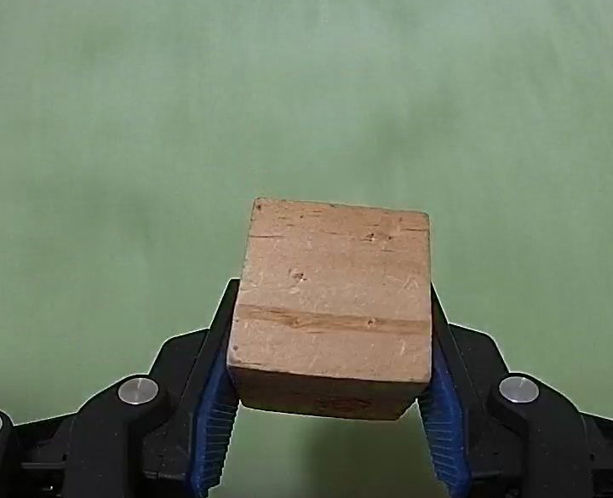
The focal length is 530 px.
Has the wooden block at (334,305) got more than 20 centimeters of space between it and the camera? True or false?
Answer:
False.
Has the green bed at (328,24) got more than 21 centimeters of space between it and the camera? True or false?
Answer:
True.
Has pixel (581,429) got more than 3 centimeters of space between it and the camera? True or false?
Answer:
True.
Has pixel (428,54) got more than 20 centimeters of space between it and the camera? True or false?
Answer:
True.
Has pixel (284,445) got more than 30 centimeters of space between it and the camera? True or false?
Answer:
False.
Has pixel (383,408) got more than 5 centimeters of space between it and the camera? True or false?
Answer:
True.
